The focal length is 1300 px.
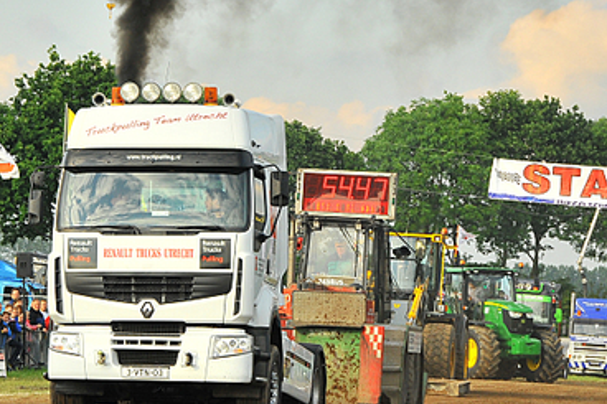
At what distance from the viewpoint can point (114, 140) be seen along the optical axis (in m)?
15.5

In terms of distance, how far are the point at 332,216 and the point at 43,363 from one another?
12.9 m

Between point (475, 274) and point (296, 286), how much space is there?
22.5m

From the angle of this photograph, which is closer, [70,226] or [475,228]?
[70,226]

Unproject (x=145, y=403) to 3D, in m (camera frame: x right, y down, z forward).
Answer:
(-2.19, 2.80, 18.07)

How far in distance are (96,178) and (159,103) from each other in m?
1.70

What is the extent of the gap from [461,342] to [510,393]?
5.58 feet

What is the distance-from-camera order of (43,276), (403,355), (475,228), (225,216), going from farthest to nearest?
(475,228) > (43,276) > (403,355) > (225,216)

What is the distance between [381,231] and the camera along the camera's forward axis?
21.5 m

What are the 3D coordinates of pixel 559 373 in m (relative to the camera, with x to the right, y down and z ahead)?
(7.95, 5.32, 41.00)

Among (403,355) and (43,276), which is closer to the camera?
(403,355)

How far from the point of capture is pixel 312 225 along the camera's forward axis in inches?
846

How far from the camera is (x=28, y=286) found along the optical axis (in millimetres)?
50810

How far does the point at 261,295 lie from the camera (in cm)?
1537

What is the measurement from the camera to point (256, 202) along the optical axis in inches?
602

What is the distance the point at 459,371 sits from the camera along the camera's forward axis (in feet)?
107

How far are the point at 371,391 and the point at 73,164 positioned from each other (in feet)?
21.3

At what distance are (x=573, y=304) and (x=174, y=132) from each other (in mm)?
41375

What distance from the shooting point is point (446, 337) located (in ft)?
105

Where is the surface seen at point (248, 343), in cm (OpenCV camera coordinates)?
(-64, 163, 1496)

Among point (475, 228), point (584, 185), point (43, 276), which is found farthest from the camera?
point (475, 228)

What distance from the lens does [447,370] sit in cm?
3183
